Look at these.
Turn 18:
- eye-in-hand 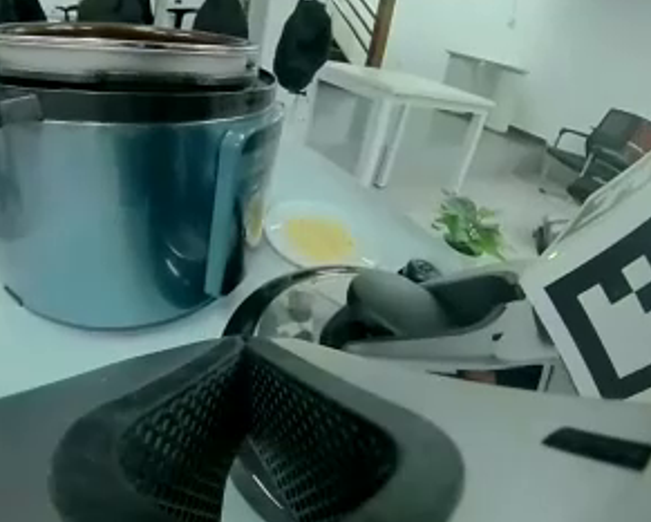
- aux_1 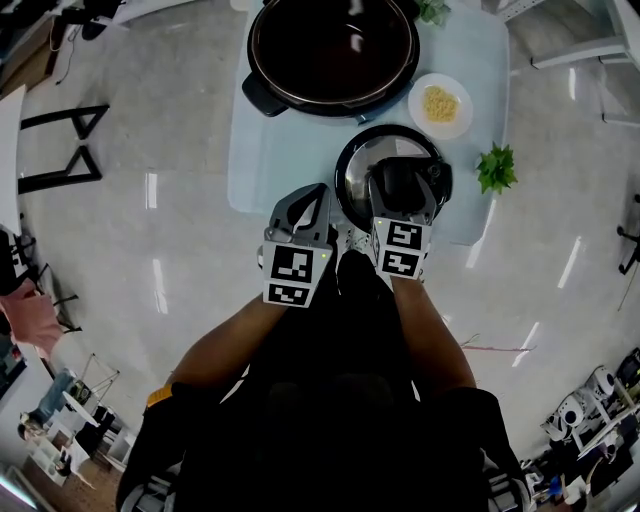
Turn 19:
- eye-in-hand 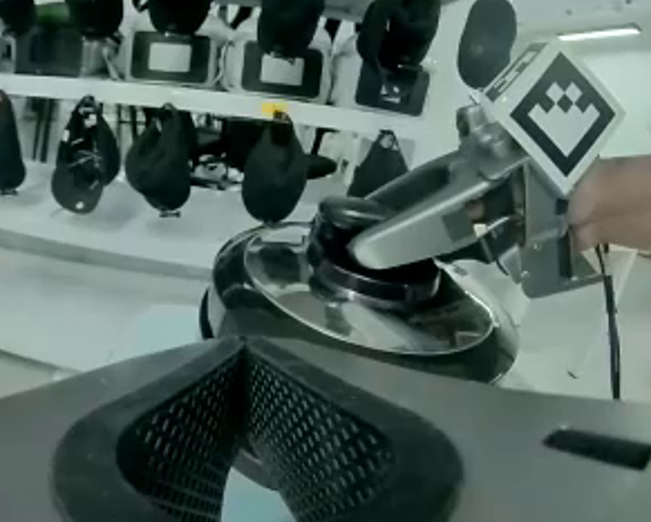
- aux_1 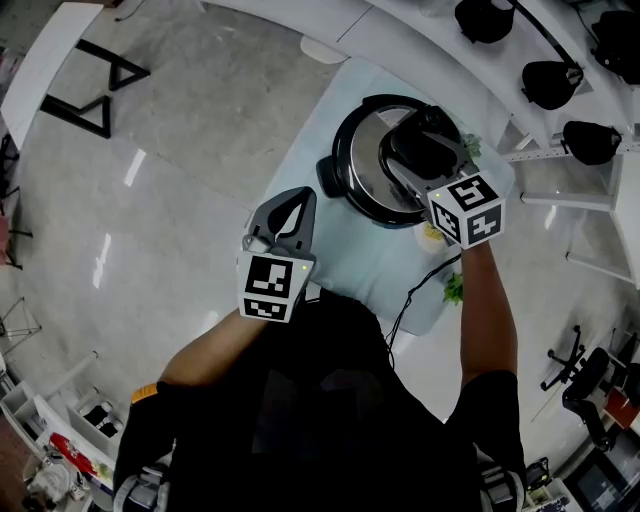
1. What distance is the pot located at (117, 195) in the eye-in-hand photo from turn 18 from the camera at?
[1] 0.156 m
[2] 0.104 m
1
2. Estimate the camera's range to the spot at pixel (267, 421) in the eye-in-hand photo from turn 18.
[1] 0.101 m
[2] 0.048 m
1
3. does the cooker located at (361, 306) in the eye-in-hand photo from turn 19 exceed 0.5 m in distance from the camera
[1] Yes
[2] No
2
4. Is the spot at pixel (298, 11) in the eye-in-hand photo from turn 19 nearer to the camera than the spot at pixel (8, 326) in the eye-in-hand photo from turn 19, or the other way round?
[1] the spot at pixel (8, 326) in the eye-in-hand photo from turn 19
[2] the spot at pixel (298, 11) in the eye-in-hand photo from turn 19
2
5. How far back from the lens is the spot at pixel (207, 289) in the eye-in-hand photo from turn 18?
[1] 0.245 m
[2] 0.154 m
1
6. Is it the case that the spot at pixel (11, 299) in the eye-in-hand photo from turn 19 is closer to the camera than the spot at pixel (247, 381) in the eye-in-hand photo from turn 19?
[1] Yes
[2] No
2
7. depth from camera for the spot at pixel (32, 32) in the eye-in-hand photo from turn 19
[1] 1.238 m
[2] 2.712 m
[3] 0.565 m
3
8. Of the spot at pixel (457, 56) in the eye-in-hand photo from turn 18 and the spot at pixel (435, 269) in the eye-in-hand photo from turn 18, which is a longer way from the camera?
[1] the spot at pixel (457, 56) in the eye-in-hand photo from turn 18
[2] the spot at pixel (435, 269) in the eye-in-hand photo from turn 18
1
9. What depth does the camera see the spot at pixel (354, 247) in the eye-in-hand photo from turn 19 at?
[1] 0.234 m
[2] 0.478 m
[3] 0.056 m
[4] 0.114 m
1
